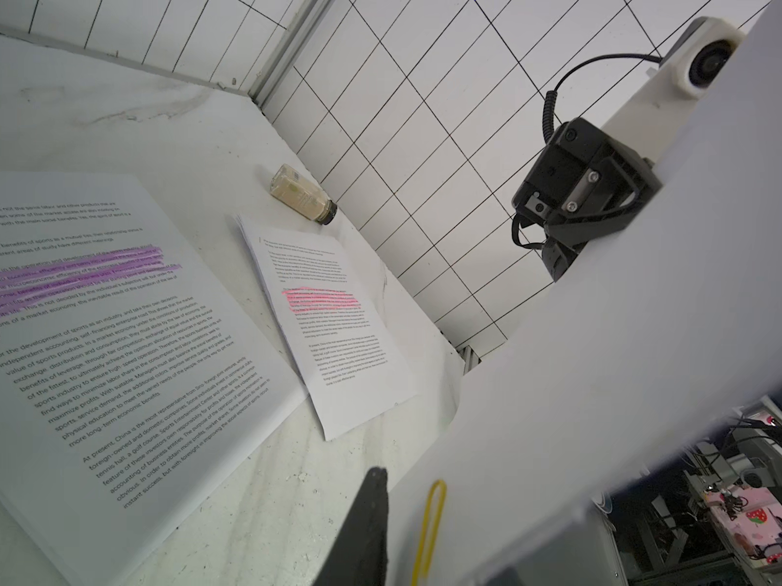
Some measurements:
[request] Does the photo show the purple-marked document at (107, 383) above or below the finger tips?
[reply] The purple-marked document at (107, 383) appears above the finger tips in the photo.
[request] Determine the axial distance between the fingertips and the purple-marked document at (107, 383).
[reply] Estimated 12.8 centimeters.
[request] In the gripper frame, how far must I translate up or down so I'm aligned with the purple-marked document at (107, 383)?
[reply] Move the gripper 7.7 centimeters down.
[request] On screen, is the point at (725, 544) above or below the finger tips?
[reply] The point at (725, 544) appears below the finger tips in the shot.
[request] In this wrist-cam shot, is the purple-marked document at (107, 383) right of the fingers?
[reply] No
